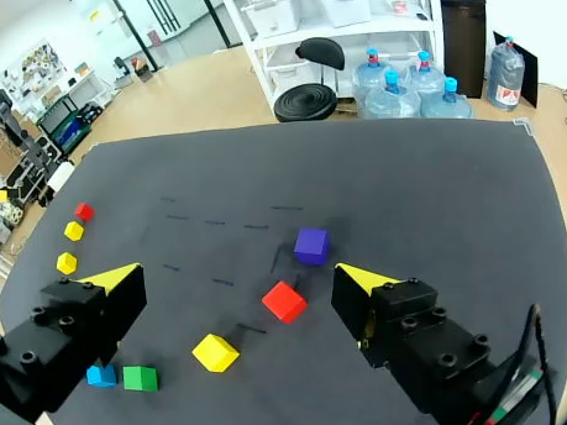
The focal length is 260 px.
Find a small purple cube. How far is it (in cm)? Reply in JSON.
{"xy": [311, 246], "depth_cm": 26.1}
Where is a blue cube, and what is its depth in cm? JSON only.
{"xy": [98, 376], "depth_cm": 22.0}
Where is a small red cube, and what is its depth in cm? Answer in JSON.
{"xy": [282, 299], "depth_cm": 23.3}
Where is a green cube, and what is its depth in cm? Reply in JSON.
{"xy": [138, 377], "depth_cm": 21.2}
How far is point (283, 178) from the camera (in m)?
0.382
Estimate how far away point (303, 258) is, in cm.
27.1
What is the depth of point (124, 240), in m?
0.423
